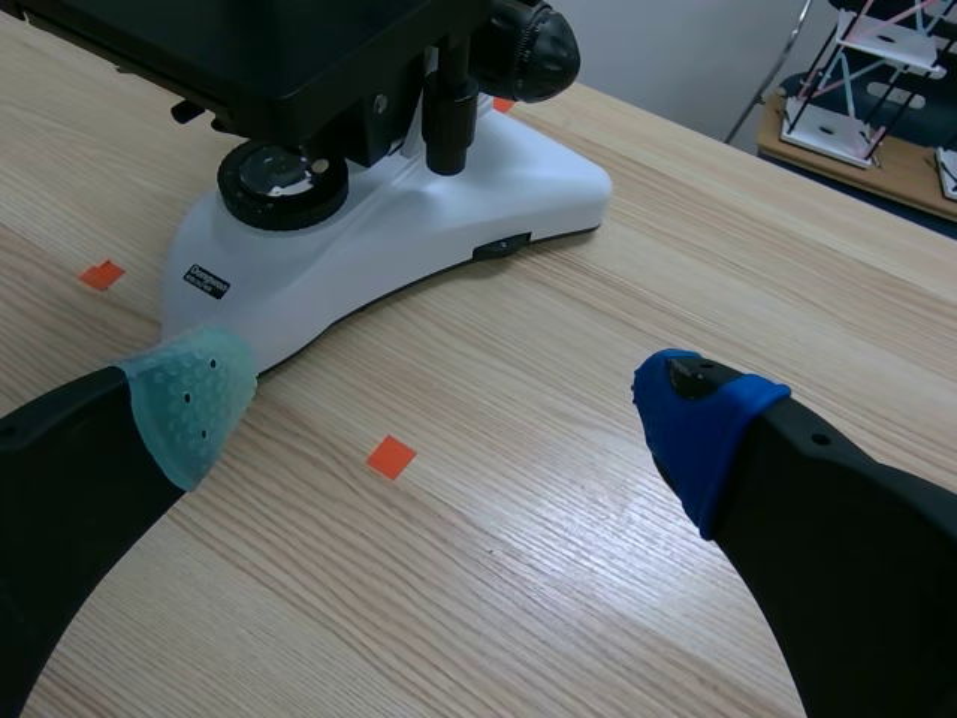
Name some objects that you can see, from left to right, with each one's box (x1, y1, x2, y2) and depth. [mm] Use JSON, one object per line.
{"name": "white microscope", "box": [0, 0, 612, 371], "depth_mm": 308}
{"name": "orange tape square", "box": [79, 260, 126, 292], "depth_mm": 352}
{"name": "orange tape square", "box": [366, 435, 417, 480], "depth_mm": 311}

